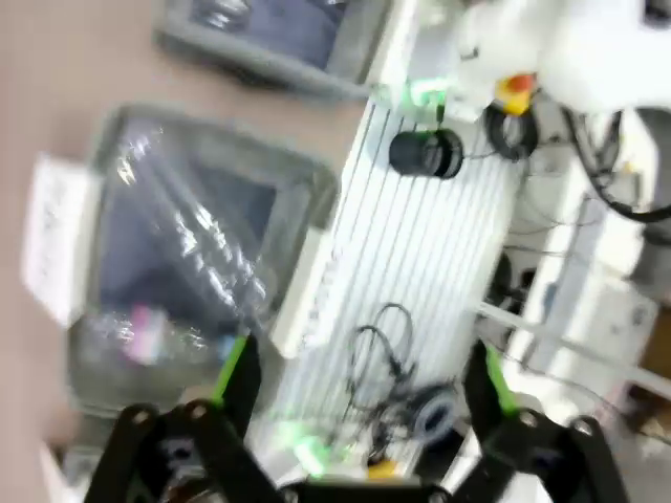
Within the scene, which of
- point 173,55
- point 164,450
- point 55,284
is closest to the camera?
point 164,450

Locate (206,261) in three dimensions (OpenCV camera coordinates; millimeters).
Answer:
(-138, 5, 390)

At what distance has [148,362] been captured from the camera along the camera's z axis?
367 millimetres

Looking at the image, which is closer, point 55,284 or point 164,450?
point 164,450

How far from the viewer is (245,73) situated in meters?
0.349

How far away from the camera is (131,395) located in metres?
0.317

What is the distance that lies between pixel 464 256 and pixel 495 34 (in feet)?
1.501

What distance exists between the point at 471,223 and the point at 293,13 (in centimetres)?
53.5

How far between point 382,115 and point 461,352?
21.51 inches

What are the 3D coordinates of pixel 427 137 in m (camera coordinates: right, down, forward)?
(0.145, -0.189, 0.570)

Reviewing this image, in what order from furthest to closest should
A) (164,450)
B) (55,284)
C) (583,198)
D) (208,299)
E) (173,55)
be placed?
(583,198), (208,299), (173,55), (55,284), (164,450)

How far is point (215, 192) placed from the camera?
1.246 ft

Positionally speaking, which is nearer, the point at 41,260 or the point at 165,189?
the point at 41,260

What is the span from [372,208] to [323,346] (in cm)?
25.4

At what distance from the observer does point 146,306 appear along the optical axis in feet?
1.212

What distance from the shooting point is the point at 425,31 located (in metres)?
0.516

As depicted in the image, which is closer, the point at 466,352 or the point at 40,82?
the point at 40,82

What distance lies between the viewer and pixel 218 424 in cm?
9.1

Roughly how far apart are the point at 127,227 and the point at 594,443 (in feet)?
1.301

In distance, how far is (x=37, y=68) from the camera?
26.6cm

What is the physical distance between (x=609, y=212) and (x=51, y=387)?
1.171 m

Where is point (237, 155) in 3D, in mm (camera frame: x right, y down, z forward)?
(-97, -100, 359)

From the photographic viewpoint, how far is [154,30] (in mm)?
313
